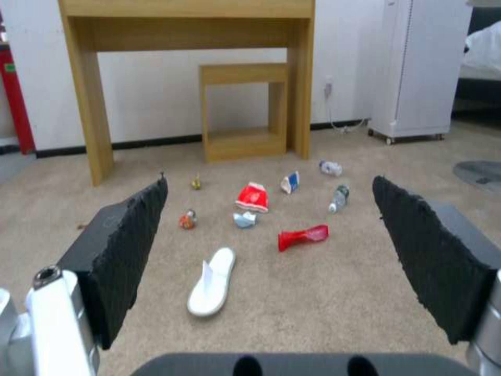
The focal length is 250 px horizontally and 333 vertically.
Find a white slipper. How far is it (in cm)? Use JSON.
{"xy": [207, 296], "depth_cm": 72.0}
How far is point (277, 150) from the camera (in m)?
1.810
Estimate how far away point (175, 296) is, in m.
0.767
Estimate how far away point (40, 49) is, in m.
1.697
